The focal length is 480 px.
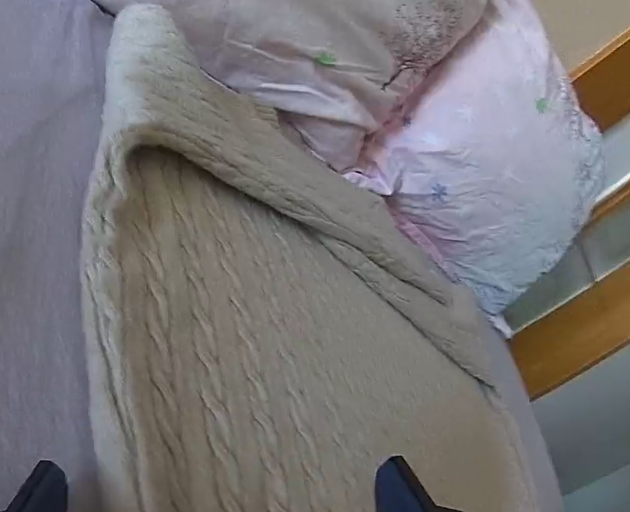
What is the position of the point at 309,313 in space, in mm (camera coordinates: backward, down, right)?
(-259, 31, -3)

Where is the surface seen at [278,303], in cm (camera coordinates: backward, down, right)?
(-23.7, 2.4, -1.8)

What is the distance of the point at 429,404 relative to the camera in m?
0.333

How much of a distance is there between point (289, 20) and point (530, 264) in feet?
1.741

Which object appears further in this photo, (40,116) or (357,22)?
(357,22)

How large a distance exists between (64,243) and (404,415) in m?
0.221

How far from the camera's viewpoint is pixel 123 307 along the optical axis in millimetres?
146

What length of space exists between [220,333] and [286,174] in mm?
184

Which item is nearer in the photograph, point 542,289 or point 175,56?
point 175,56

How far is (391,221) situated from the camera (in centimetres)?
53.1

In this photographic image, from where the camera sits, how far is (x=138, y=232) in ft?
0.588

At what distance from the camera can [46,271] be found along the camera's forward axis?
140mm

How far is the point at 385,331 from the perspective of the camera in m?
0.337

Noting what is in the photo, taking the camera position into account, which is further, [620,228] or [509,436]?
[620,228]

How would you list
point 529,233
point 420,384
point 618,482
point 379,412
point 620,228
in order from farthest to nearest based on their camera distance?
point 618,482 → point 620,228 → point 529,233 → point 420,384 → point 379,412

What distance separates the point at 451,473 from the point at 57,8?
420mm

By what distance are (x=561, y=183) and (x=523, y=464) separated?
1.299ft

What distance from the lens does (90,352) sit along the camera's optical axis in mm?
129

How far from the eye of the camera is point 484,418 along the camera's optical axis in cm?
43.8

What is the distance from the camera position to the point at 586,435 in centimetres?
220.0

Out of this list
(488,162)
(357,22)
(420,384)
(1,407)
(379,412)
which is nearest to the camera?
(1,407)

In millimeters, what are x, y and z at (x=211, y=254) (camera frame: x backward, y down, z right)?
(-215, -1, -47)

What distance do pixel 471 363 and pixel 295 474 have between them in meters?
0.367
